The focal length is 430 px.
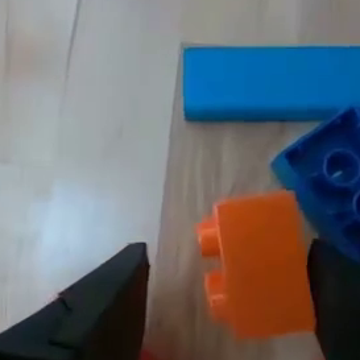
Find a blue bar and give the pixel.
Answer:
(286, 81)

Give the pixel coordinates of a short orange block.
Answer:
[257,264]

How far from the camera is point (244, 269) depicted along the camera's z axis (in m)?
0.096

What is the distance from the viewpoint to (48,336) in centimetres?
6.1

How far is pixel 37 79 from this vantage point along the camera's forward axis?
0.169 meters

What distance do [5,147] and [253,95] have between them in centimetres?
9.6

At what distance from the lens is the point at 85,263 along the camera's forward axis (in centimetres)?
15.9

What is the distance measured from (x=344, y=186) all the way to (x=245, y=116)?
0.142 feet

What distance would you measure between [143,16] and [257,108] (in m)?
0.062

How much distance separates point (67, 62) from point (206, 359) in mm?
125

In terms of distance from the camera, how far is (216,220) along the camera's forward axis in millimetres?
98

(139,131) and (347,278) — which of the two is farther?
(139,131)

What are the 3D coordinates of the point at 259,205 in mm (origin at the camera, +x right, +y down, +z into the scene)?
(18, 6, 98)

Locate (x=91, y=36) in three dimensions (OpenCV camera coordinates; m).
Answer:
(-0.035, -0.057, 0.171)

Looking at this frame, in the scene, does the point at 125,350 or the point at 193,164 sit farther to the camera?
the point at 193,164

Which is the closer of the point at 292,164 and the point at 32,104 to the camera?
the point at 292,164

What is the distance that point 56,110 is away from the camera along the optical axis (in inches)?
6.58

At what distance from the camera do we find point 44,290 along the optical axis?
157 millimetres

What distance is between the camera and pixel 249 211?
0.098m
